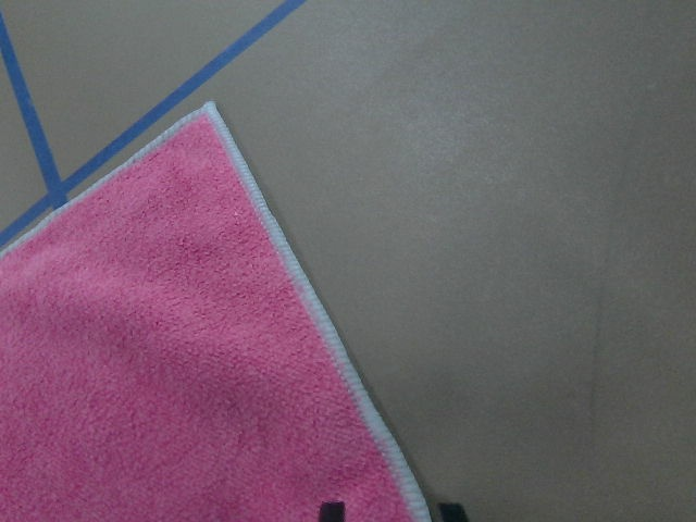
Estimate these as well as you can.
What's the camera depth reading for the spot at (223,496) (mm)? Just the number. 186
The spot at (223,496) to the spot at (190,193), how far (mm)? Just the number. 138
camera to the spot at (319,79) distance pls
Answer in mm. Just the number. 245
